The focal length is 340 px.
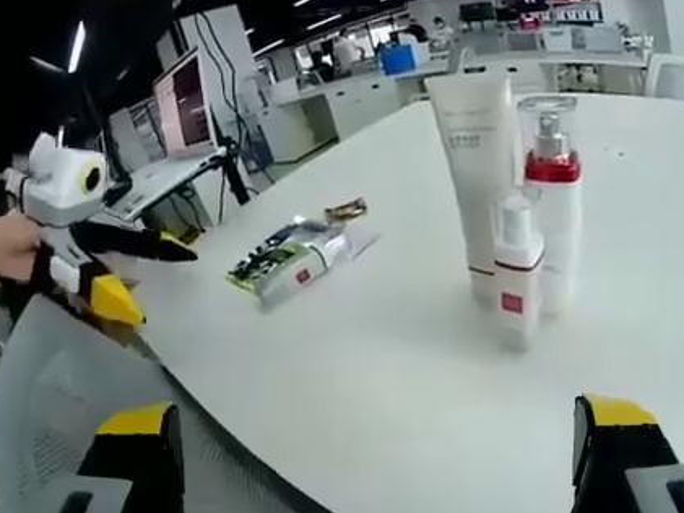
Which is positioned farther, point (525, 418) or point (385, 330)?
point (385, 330)

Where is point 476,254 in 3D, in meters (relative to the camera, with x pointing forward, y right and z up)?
(0.261, 0.108, 0.002)

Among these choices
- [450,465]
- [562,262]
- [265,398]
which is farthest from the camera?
[265,398]

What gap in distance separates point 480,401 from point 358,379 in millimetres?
98

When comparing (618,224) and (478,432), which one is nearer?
(478,432)

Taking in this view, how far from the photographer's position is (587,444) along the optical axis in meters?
0.064

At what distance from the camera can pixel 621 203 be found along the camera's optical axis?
12.35 inches

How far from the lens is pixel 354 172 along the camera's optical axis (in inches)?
26.63

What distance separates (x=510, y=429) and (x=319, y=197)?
0.519m

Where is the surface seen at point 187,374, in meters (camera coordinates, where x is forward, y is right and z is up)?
(0.329, -0.169, -0.126)

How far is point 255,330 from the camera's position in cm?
35.6

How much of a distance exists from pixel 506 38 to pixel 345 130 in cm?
235.2

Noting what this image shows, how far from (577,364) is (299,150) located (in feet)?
12.702

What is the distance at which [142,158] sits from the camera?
408.1cm

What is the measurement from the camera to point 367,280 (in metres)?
0.365

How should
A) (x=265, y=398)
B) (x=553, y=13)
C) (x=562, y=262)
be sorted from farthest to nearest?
(x=553, y=13) → (x=265, y=398) → (x=562, y=262)

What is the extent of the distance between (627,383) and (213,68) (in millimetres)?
4696

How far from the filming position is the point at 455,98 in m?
0.202

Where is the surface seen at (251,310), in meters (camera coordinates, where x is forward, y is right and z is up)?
(0.391, -0.108, -0.064)

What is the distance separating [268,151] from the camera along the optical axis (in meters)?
3.922

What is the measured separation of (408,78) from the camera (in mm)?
2514

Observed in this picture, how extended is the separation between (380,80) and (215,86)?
92.99 inches
